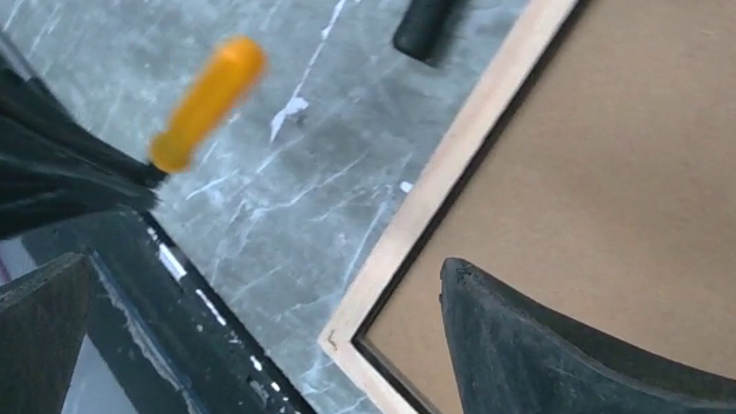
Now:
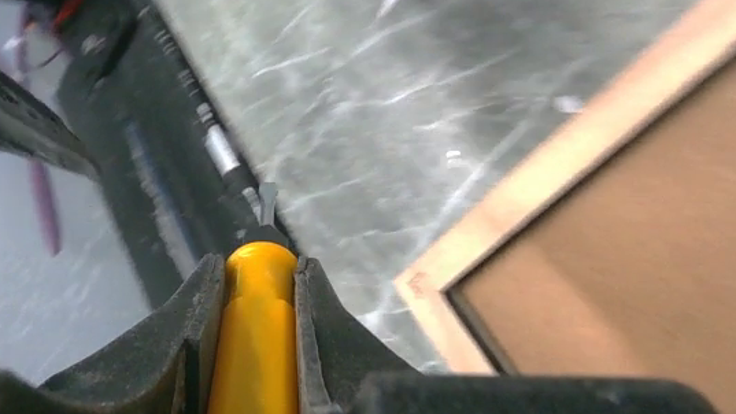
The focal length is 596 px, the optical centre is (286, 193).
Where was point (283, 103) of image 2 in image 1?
[212, 217]
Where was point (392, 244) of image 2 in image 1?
[314, 312]
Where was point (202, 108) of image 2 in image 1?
[150, 231]
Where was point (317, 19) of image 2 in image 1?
[226, 148]
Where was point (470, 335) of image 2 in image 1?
[377, 370]
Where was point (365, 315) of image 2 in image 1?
[306, 373]
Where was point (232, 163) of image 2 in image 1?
[183, 270]
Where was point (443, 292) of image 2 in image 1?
[352, 342]
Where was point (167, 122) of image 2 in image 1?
[123, 247]
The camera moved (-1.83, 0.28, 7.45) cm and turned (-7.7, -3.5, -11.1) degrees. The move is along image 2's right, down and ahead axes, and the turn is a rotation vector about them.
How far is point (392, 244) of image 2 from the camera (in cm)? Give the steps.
Same point in image 1: (314, 312)
Lens distortion: small
Without the rotation = (314, 312) rotated by (7.7, 3.5, 11.1) degrees = (334, 238)
Disparity in x = 334 − 392 = -58 px
Pixels from centre = 334 − 286 = 48 px
Depth = (focal length × move right − pixels from centre × move ahead) ÷ disparity = (596 × (-1.83) − 48 × 7.45) ÷ (-58) = (-1090.68 − 357.6) ÷ (-58) = -1448.28 ÷ (-58) = 25.0 cm
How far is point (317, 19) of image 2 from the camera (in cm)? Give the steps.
Same point in image 1: (226, 148)
Lens distortion: small
Without the rotation = (226, 148) rotated by (7.7, 3.5, 11.1) degrees = (279, 59)
Disparity in y = 59 − 19 = 40 px
Pixels from centre = 59 − 193 = -134 px
Depth = (focal length × move down − pixels from centre × move ahead) ÷ disparity = (596 × 0.28 − (-134) × 7.45) ÷ 40 = (166.88 − (-998.3)) ÷ 40 = 1165.18 ÷ 40 = 29.1 cm
